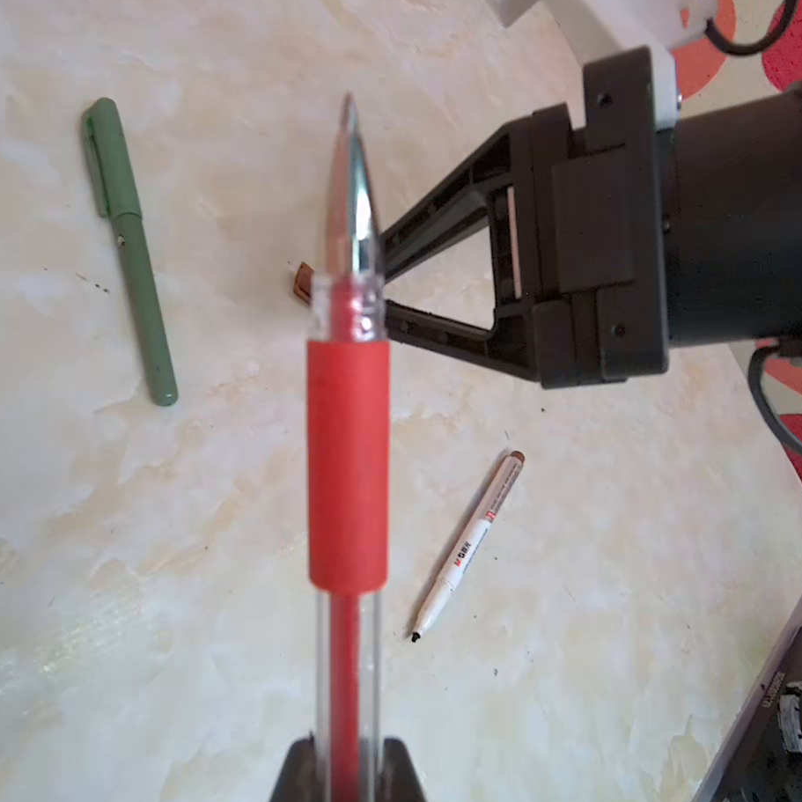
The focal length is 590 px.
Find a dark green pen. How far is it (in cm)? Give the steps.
Pixel: (102, 122)
Endpoints: (94, 103), (165, 405)
Size in pixels = sqrt((165 - 94)^2 + (405 - 103)^2) = 310 px
Physical size: about 13.6 cm
Distance from the camera = focal length * physical size / size in pixels = 590 * 13.6 / 310 = 25.9 cm
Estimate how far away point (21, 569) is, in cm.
19.8
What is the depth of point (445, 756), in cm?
26.1
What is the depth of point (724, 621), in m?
0.422
